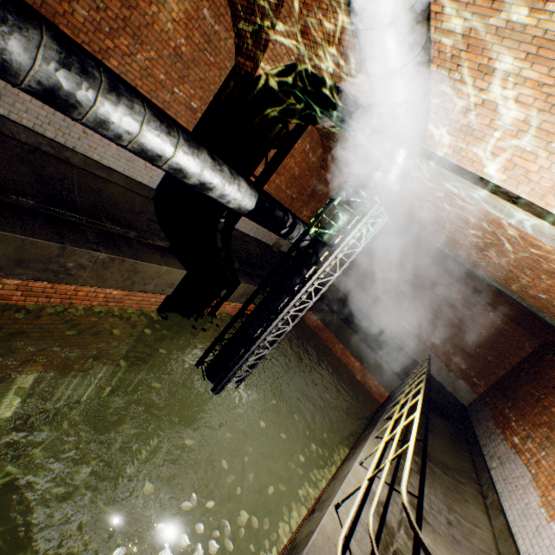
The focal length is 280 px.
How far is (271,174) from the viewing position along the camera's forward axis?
8906 mm

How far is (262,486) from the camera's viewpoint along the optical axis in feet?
28.5

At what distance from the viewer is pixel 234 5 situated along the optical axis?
5137 millimetres

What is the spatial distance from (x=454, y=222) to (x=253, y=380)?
10.1 m

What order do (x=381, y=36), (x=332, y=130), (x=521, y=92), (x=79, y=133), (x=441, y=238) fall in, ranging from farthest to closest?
(x=441, y=238), (x=332, y=130), (x=79, y=133), (x=521, y=92), (x=381, y=36)

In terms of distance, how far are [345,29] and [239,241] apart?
21.7 feet

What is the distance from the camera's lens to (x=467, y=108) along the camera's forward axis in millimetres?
3328

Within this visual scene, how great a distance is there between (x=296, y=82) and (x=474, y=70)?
380 centimetres

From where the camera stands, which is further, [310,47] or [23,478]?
[23,478]

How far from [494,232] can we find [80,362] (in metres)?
9.33

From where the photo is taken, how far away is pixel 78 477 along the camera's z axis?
6.12 metres

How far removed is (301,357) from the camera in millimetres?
12961

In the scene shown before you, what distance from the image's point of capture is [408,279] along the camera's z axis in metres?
13.3

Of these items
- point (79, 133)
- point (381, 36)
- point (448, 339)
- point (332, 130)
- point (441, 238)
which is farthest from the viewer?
point (448, 339)

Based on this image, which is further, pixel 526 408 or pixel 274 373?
pixel 274 373

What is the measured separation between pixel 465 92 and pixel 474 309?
11229mm

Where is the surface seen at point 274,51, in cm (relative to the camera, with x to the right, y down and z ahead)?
(-6, -418, 514)

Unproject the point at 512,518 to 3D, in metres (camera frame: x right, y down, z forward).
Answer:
(4.03, 4.12, 4.75)

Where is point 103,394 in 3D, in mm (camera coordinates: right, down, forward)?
(-4459, 2991, 7117)

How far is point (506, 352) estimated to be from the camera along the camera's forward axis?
36.5ft

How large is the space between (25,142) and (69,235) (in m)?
1.99

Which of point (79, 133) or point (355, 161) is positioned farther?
point (355, 161)

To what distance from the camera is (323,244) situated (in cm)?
475
